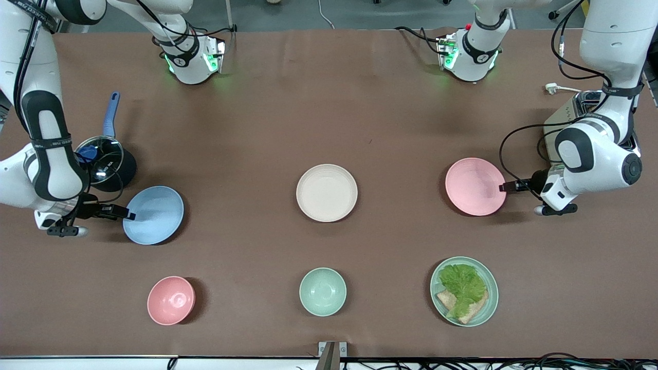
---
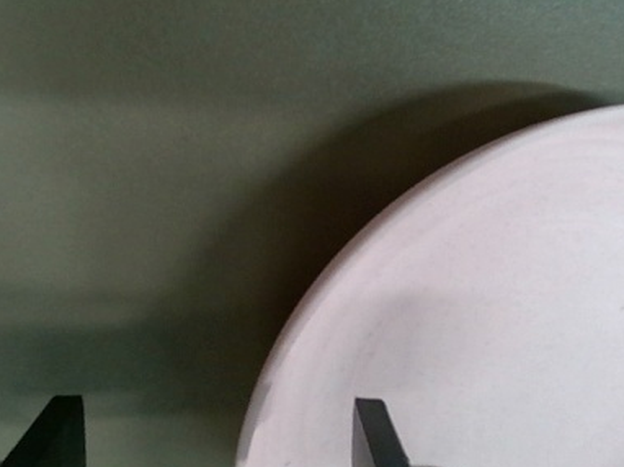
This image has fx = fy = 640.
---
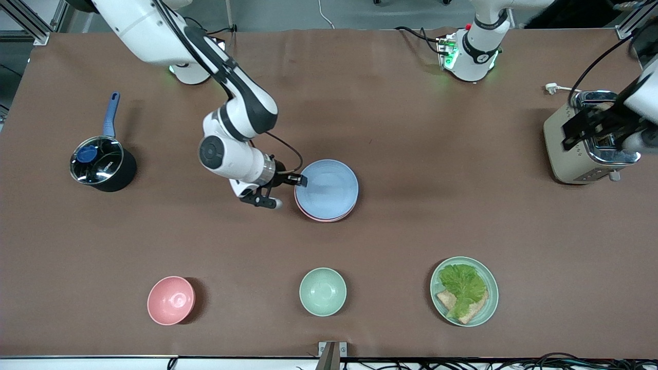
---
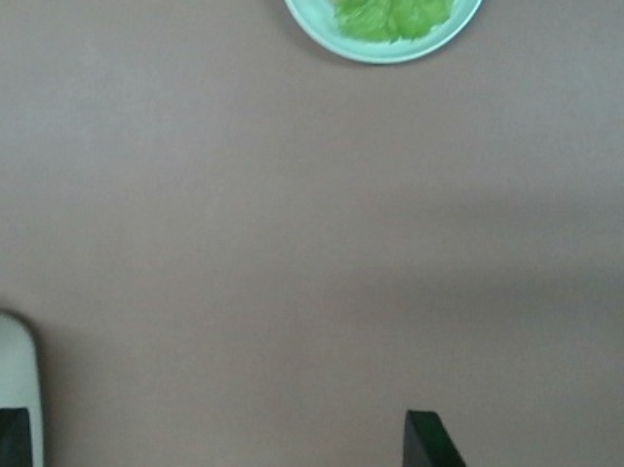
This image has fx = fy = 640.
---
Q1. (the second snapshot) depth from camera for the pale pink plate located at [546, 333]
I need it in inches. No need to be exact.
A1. 8 inches.

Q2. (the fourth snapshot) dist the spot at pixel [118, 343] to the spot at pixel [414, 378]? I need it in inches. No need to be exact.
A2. 12 inches.

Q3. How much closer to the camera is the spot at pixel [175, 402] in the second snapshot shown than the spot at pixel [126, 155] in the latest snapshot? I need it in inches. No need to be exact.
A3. 17 inches.

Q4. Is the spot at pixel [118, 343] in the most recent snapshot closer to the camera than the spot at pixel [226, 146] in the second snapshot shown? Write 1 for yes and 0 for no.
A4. 0

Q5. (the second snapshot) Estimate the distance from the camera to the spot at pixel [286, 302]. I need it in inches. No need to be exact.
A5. 7 inches.

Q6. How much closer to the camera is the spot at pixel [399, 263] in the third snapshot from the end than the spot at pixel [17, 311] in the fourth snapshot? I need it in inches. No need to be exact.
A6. 18 inches.

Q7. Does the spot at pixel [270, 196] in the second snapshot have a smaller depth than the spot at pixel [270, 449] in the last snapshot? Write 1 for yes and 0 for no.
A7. 1

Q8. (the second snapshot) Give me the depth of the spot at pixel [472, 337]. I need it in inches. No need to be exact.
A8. 8 inches.

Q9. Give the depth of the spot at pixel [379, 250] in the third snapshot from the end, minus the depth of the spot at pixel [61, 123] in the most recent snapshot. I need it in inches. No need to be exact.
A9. -17 inches.

